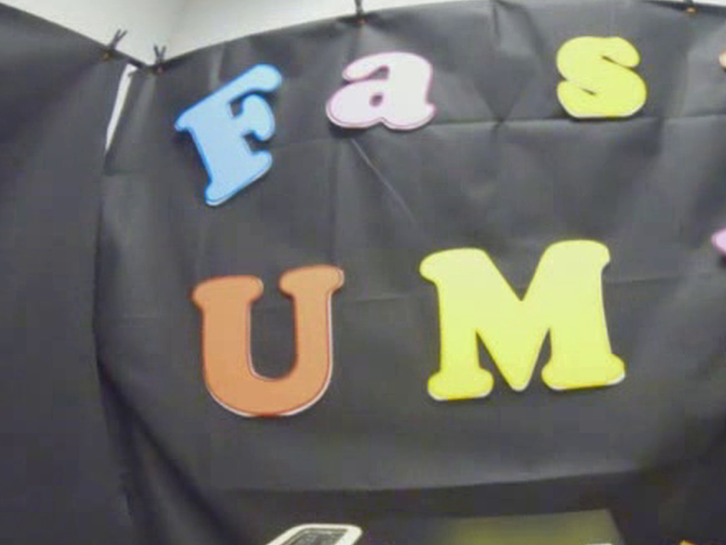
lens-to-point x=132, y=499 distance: 101.2 centimetres.
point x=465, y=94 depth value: 108.6 centimetres.
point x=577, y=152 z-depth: 98.4 centimetres.
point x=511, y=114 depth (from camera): 104.5 centimetres.
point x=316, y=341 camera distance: 101.6 centimetres.
